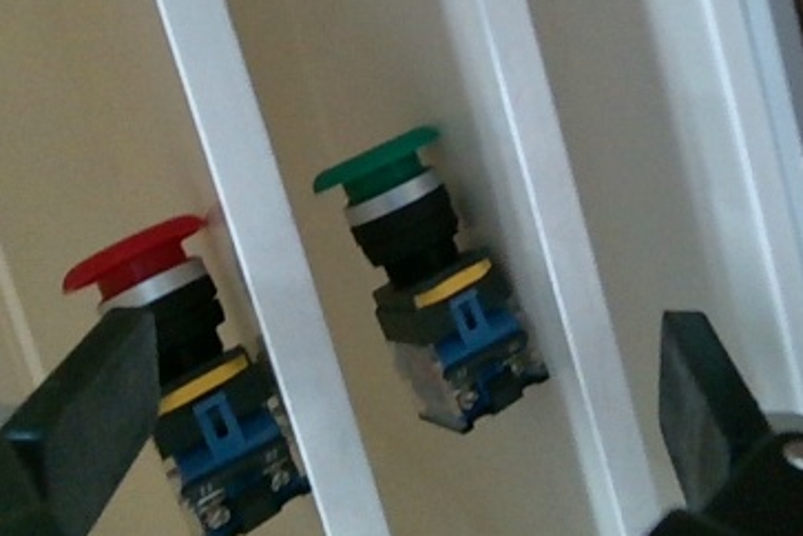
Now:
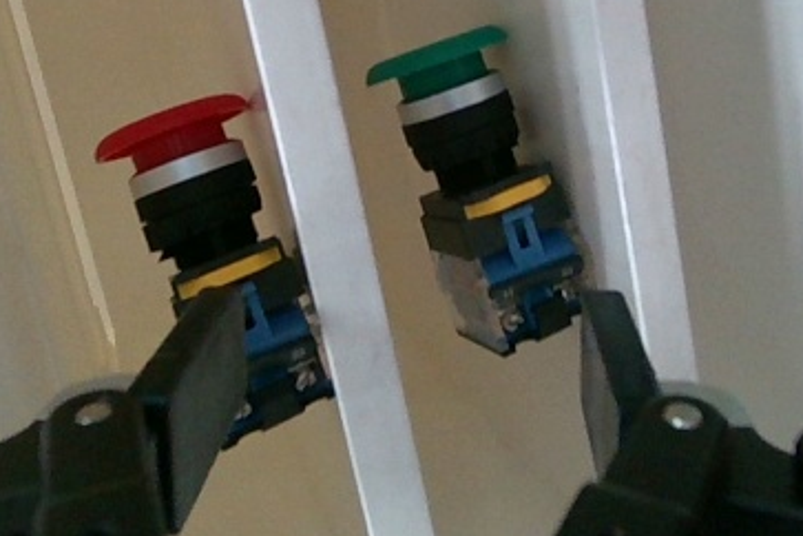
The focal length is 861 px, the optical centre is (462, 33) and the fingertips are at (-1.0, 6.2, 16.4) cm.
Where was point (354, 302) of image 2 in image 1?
[319, 397]
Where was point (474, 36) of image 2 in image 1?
[408, 138]
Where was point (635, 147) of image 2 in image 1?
[560, 227]
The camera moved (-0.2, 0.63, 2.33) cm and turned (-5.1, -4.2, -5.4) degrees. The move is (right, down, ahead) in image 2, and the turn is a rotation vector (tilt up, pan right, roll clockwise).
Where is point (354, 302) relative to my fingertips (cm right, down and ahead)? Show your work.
Same point in image 1: (319, 397)
Lens distortion: small
Without the rotation = (319, 397) rotated by (5.1, 4.2, 5.4) degrees = (358, 295)
Disparity in y = 295 - 302 = -7 px, too small to triangulate
Depth by eye ≈ 15.1 cm
Right of the camera = (x - centre x) · depth / focal length = (354 - 462) · 15.1 / 861 = -1.9 cm
Down from the camera = (y - centre y) · depth / focal length = (302 - 33) · 15.1 / 861 = 4.7 cm
Offset = (right, down, depth) - fingertips = (-1.9, 4.7, 15.1) - (-1.0, 6.2, 16.4) = (-0.9, -1.5, -1.3) cm
Is that point where the fingertips would close? maybe
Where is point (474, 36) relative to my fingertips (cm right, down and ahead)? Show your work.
Same point in image 1: (408, 138)
Lens distortion: small
Without the rotation = (408, 138) rotated by (5.1, 4.2, 5.4) degrees = (465, 58)
Disparity in y = 58 - 36 = 22 px
Pixels from centre = 58 - 33 = 25 px
Depth = (focal length · move down - pixels from centre · move ahead) / disparity = (861 · 0.63 - 25 · 2.33) / 22 = (542.43 - 58.25) / 22 = 484.18 / 22 = 22.0 cm
Right of the camera = (x - centre x) · depth / focal length = (474 - 462) · 22.0 / 861 = 0.3 cm
Down from the camera = (y - centre y) · depth / focal length = (36 - 33) · 22.0 / 861 = 0.1 cm
Offset = (right, down, depth) - fingertips = (0.3, 0.1, 22.0) - (-1.0, 6.2, 16.4) = (1.3, -6.1, 5.6) cm
Is that point where the fingertips would close? no
